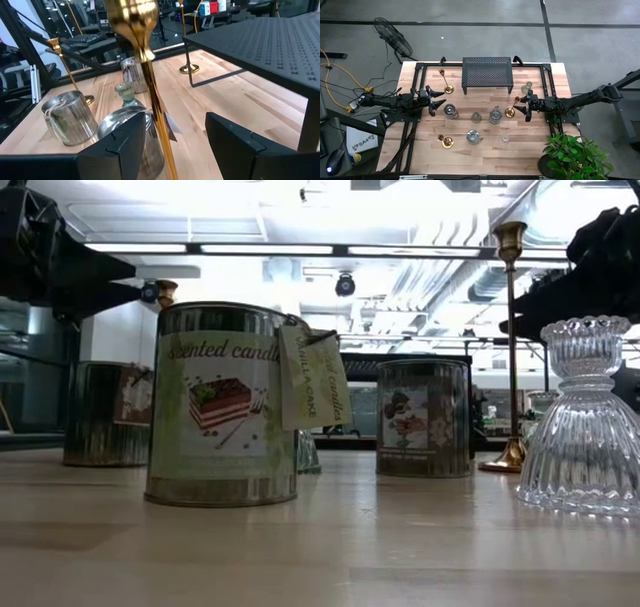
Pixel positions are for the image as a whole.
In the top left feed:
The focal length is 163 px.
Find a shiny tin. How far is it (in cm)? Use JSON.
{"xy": [70, 122], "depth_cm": 31.1}
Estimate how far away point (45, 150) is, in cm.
33.8
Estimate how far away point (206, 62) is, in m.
0.59
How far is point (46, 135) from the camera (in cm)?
38.3
